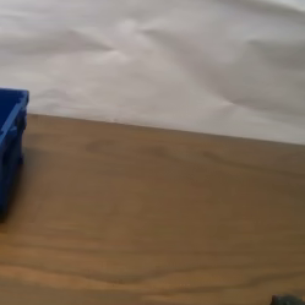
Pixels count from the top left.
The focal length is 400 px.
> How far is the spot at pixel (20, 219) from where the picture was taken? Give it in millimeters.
375
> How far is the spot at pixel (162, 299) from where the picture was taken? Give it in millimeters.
324
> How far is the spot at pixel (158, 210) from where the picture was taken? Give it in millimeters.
436
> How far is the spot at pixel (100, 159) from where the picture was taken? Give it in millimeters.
513
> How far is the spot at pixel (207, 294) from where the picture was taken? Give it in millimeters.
339
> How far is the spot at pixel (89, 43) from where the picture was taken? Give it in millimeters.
557
